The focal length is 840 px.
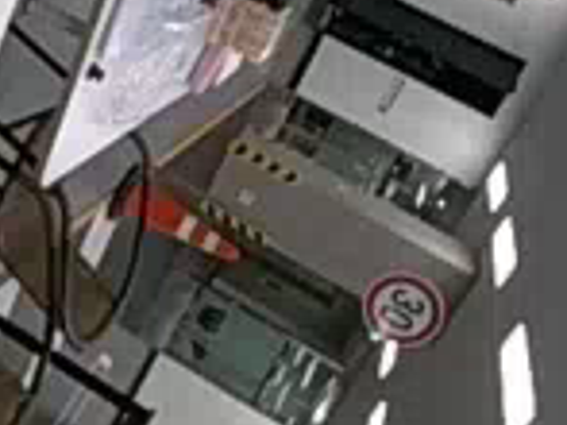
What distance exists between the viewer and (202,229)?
197.87 inches

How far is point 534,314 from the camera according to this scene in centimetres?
615.3

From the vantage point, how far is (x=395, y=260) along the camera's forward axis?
8.344 meters

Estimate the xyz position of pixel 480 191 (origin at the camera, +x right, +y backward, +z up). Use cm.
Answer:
(232.2, -1074.0, 27.9)

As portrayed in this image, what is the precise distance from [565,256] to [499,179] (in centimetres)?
378.5

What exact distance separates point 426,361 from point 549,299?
2528 mm

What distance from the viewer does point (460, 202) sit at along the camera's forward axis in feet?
35.482

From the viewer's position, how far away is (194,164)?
24.564 feet

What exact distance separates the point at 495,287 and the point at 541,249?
777mm

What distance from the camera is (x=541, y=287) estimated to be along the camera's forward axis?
20.623 ft

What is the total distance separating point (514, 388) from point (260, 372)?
5.607 m

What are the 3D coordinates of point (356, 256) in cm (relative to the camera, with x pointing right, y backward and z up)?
(66.7, -838.7, -41.8)

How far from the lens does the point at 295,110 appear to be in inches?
431.01

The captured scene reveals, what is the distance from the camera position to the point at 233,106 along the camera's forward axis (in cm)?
748.9

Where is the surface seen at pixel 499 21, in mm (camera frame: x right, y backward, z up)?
(2444, -10106, 2227)

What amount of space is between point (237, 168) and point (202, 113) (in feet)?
5.911

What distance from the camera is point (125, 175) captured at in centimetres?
509.9

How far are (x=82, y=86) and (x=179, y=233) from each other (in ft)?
12.867
